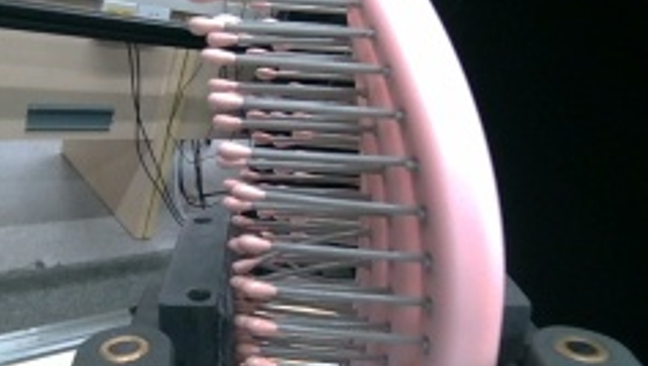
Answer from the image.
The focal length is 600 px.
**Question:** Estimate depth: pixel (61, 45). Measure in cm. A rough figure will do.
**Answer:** 129

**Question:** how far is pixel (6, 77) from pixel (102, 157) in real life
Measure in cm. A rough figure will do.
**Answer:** 58

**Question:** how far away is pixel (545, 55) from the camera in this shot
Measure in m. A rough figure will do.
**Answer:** 1.22

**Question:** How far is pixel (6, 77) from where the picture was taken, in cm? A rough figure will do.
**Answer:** 125

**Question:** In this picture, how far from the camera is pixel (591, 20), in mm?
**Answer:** 1149

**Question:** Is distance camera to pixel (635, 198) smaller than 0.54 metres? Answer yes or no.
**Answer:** no

